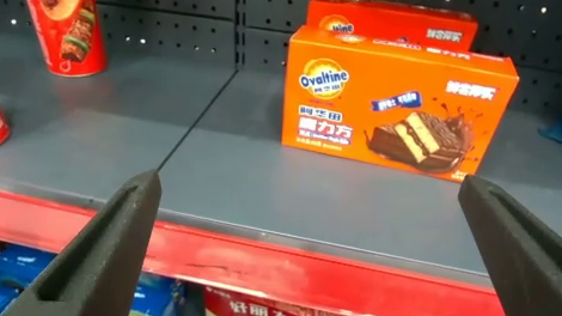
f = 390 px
Quick one: is the orange box at pixel (395, 104) under 6 centimetres wide? Yes or no?
=> No
How long is the orange box at pixel (395, 104)?
=> 17.6 centimetres
please estimate depth for the orange box at pixel (395, 104)
=> 32.0 centimetres
